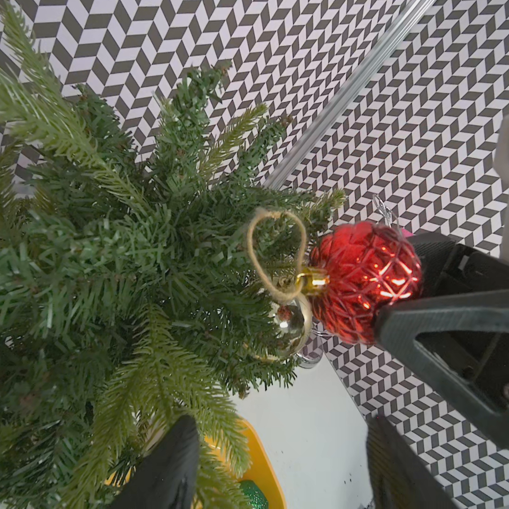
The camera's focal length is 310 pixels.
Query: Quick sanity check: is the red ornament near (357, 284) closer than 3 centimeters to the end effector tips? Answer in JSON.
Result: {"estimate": false}
